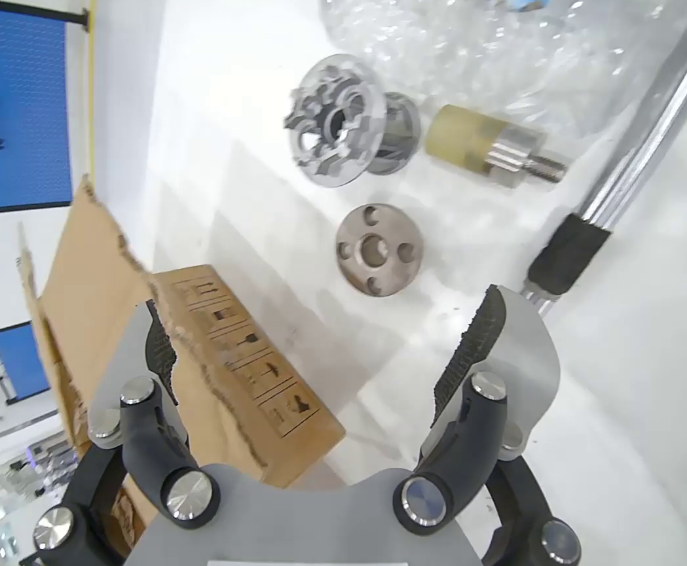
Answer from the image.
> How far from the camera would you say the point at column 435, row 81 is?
~15.6 cm.
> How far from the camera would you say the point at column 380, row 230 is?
~17.3 cm.
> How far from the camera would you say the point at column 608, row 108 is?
~12.2 cm.
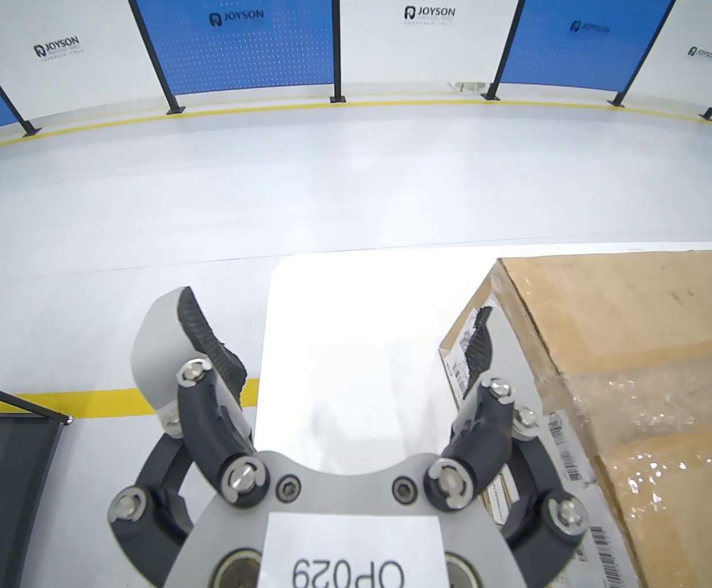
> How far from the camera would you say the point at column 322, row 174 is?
~171.8 cm.
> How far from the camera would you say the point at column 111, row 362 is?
~96.9 cm.
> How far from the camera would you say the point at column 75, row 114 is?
~206.8 cm.
